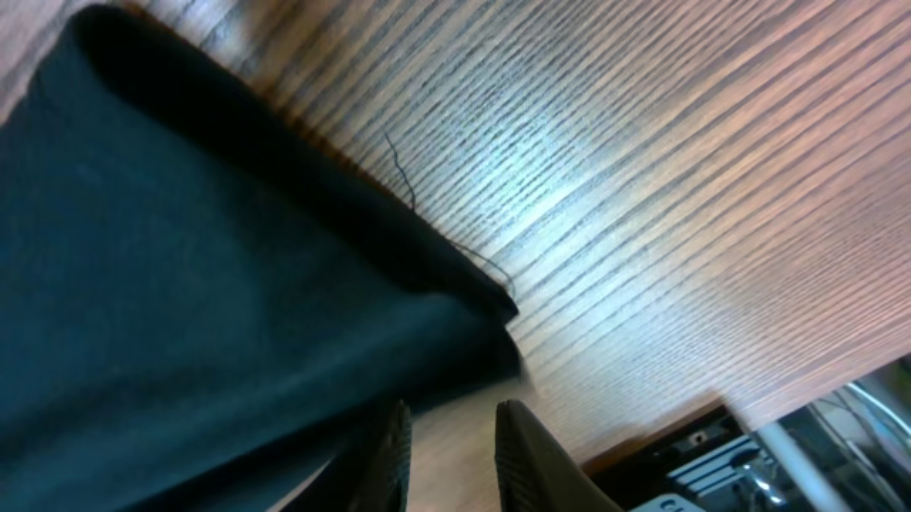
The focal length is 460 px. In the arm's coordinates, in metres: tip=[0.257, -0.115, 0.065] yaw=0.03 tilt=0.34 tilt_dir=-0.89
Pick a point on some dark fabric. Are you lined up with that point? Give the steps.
Dark fabric: pixel (238, 299)
Where the gripper would land: (405, 222)
Offset right in the image ≈ -0.057 m
Offset up in the image ≈ -0.021 m
Image right, in the arm's axes = (cos(yaw), sin(yaw)) = (cos(0.03), sin(0.03)) = (1.000, 0.030)
Image up, in the arm's axes = (-sin(yaw), cos(yaw)) = (-0.030, 1.000)
Move = offset right * image right + offset up * image up = -0.057 * (1.000, 0.030) + (-0.021) * (-0.030, 1.000) = (-0.056, -0.023) m
New position = tip + move = (0.257, -0.115) + (-0.056, -0.023) = (0.201, -0.138) m
Length of the move = sqrt((-0.056)^2 + (-0.023)^2) = 0.061 m
Lined up (within 0.02 m)? 0.061 >= 0.02, so no
